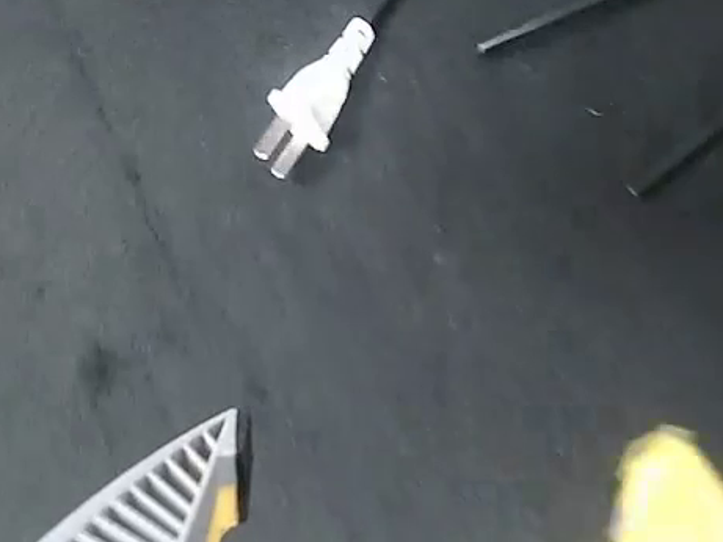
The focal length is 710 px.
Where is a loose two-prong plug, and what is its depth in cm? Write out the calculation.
Location: (303, 104)
Opposite edges: (274, 176), (331, 44)
Size in pixels = √((331 - 274)² + (176 - 44)²) = 144 px
Real size ≈ 4.6 cm
Distance from the camera = focal length × real size / size in pixels = 710 × 4.6 / 144 = 22.7 cm
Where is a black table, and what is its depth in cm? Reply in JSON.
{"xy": [32, 191], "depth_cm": 26.9}
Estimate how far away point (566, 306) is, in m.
0.206
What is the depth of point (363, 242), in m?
0.226
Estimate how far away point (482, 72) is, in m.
0.214
